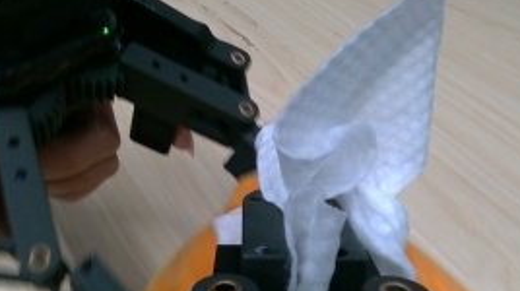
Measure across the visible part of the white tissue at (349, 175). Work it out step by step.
Physical size: about 3.5 cm
Edge pixels: (259, 165), (407, 183)
Size in the image = sqrt((407 - 259)^2 + (183 - 165)^2) = 149 px
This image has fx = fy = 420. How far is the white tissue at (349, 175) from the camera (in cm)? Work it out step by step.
Distance = focal length * physical size / size in the image = 420 * 3.5 / 149 = 9.9 cm
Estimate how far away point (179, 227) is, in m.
0.246
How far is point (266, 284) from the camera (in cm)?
7.5
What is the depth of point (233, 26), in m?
0.401
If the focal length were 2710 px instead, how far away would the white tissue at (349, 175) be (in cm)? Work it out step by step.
Distance = focal length * physical size / size in the image = 2710 * 3.5 / 149 = 63.7 cm
